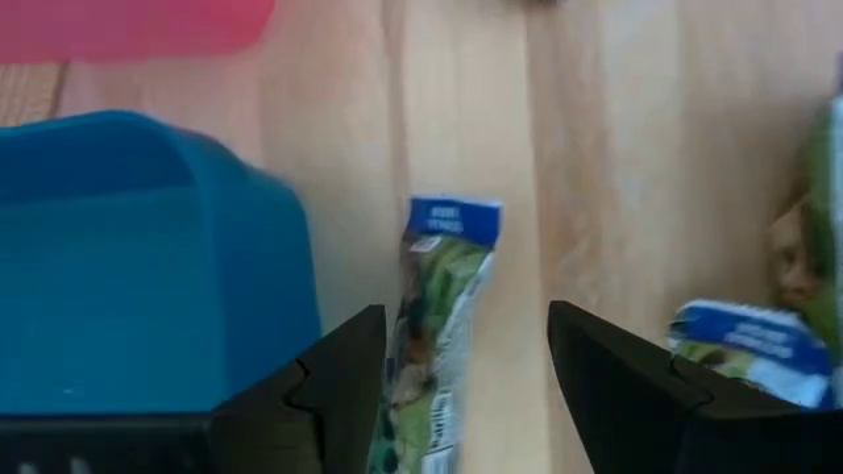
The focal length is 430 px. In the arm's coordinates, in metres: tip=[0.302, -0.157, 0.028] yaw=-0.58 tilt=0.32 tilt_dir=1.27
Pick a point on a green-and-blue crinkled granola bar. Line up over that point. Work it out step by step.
Green-and-blue crinkled granola bar: pixel (436, 304)
Going straight down, the gripper lands at: (464, 304)
Offset right in the image ≈ -0.008 m
Offset up in the image ≈ 0.000 m
Image right, in the arm's axes = (cos(yaw), sin(yaw)) = (cos(-0.58), sin(-0.58)) = (0.836, -0.548)
Image up, in the arm's axes = (-sin(yaw), cos(yaw)) = (0.548, 0.836)
Move = offset right × image right + offset up × image up = -0.008 × (0.836, -0.548) + 0.000 × (0.548, 0.836) = (-0.007, 0.004) m
Goal = tip + move = (0.302, -0.157) + (-0.007, 0.004) = (0.295, -0.153) m
Distance to move = √((-0.007)² + 0.004²) = 0.008 m
Lined up already (within 0.02 m)? 0.008 < 0.02, so yes
